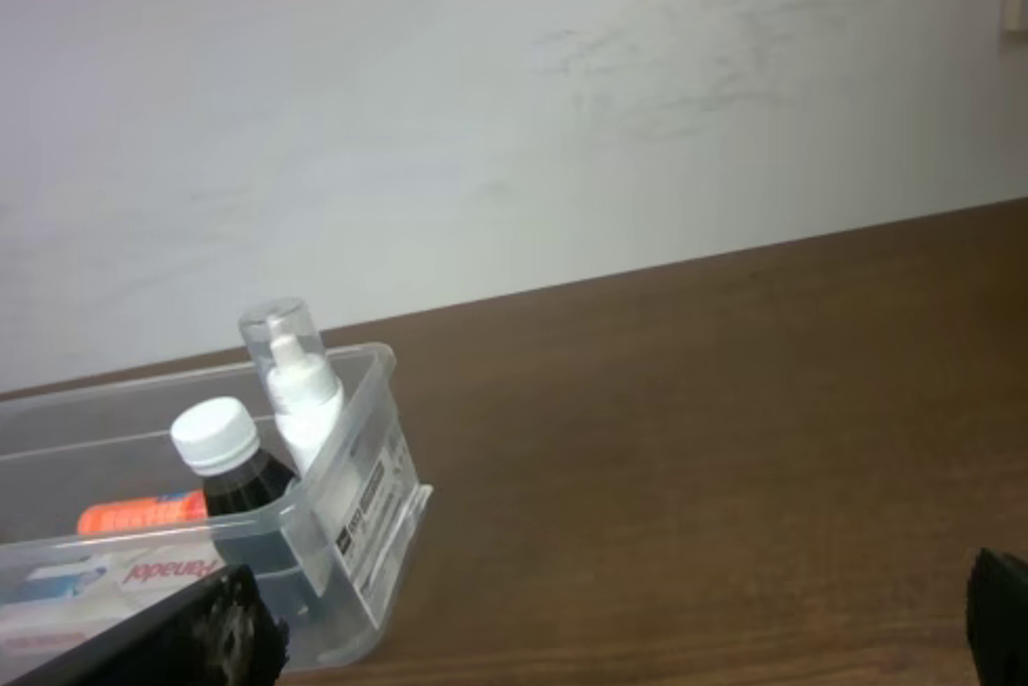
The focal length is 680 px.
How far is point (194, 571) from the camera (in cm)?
27.7
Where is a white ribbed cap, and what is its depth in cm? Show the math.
Position in the image: (212, 431)
Edges: (181, 453), (250, 418)
Apparent size = √((250 − 181)² + (453 − 418)²) = 77 px
True size ≈ 3.2 cm
Distance = focal length × true size ÷ apparent size = 680 × 3.2 ÷ 77 = 28.3 cm
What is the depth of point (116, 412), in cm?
35.9
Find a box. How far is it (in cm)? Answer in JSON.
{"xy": [32, 458], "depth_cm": 37.0}
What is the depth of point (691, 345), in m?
0.487
